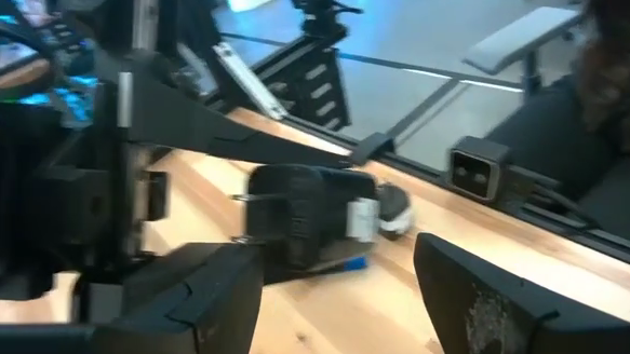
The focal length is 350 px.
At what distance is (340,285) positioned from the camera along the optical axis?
302 millimetres

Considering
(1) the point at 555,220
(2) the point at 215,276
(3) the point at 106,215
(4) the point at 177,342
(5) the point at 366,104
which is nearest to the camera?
(4) the point at 177,342

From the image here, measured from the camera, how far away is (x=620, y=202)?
0.533 m

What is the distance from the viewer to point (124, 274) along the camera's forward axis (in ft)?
0.422

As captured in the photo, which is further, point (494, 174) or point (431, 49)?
point (431, 49)

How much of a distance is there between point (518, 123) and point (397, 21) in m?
2.619

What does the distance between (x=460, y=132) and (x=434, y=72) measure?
25.54 inches

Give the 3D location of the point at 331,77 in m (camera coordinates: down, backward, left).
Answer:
(-0.203, -0.717, -0.032)

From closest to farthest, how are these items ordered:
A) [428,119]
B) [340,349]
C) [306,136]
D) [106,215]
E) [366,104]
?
[106,215], [340,349], [306,136], [428,119], [366,104]

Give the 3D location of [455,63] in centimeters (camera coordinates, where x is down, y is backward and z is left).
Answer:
(-70.6, -218.7, -86.9)

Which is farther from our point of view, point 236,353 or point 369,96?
point 369,96

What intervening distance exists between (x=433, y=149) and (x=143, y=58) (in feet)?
5.405

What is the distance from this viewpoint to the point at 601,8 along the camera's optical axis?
51.2 centimetres

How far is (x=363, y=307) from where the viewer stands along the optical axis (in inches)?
11.07

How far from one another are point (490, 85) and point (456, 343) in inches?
83.67

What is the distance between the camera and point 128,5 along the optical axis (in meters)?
0.126

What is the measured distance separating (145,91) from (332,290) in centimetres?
23.5

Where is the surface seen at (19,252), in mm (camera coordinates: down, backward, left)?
(24, -108, 94)

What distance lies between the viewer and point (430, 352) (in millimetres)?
243

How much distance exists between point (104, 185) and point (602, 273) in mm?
319

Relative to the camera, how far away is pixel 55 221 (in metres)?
0.108

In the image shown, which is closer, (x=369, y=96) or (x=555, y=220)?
(x=555, y=220)

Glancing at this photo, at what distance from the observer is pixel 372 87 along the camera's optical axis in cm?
223.6
